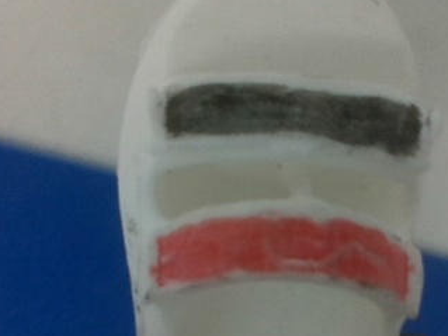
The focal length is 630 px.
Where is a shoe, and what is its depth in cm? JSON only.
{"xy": [277, 197], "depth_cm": 9.1}
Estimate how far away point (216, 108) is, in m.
0.089
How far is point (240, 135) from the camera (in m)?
0.090
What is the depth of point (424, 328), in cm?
19.5
